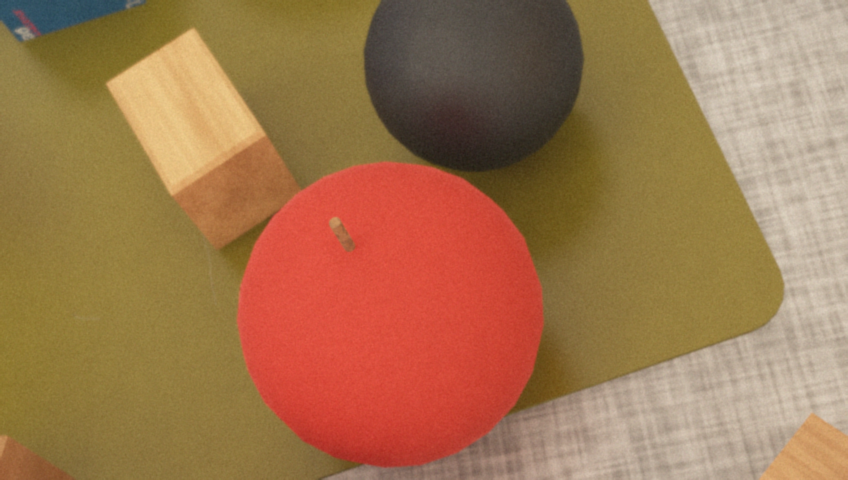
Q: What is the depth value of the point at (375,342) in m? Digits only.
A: 0.239
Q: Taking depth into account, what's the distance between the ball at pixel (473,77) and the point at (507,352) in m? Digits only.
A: 0.069
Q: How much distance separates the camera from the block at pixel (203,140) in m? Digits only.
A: 0.311
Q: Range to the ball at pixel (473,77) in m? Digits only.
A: 0.280
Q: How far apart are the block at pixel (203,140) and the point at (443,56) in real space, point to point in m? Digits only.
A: 0.072
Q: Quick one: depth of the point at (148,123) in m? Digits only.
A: 0.318
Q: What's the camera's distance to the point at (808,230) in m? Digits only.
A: 0.294
